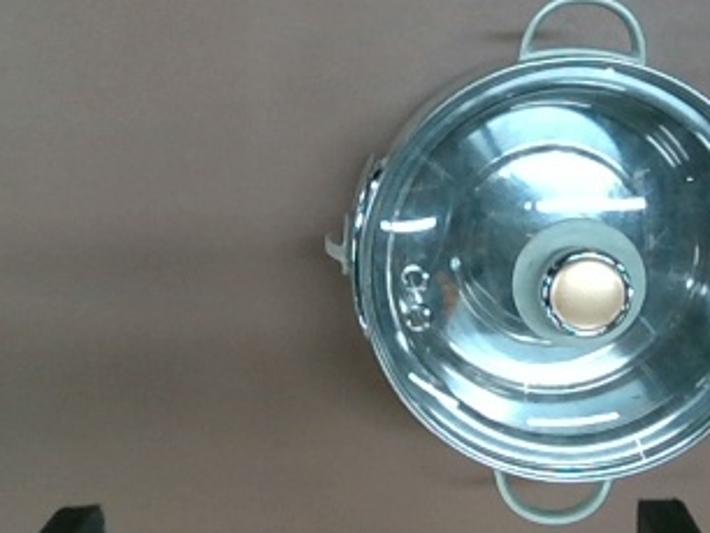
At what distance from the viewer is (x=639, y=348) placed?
1.850ft

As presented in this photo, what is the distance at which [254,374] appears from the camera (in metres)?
0.662

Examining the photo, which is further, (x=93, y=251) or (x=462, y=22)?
(x=93, y=251)

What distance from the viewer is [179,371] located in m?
0.667

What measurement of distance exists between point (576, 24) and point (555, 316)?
0.807 ft

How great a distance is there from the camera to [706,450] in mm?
642

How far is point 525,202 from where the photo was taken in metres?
0.598

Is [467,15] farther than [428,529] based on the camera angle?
No

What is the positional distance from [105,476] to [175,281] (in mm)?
155

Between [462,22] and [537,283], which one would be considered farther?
[462,22]

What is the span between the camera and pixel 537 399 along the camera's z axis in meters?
0.572

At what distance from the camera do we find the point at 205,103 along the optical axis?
2.069ft

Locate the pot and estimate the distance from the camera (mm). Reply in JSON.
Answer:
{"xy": [578, 269], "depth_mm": 445}

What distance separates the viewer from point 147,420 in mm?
675

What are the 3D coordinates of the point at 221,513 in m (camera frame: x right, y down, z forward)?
(-0.096, 0.179, 0.682)

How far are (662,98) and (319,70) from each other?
0.242 m

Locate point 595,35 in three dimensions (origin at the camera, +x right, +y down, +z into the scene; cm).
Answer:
(16.6, -15.9, 59.8)

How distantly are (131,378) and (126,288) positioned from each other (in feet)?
0.217
